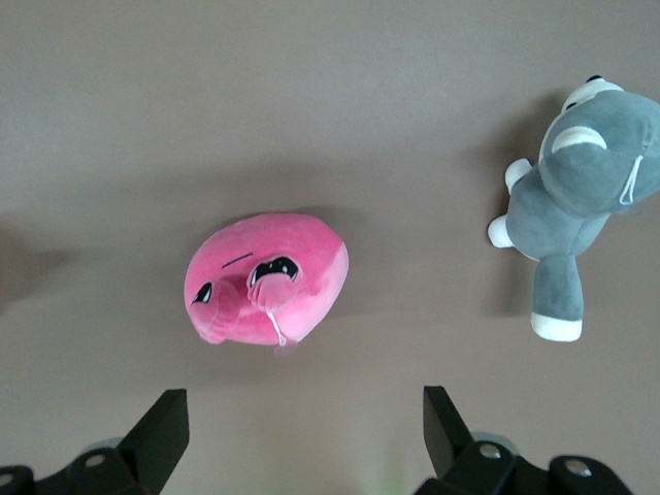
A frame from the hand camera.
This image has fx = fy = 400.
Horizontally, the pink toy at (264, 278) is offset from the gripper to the left.
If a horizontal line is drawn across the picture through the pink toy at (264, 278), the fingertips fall below it.
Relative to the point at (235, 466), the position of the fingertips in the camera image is higher.
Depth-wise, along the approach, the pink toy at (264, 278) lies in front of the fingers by 179 mm.
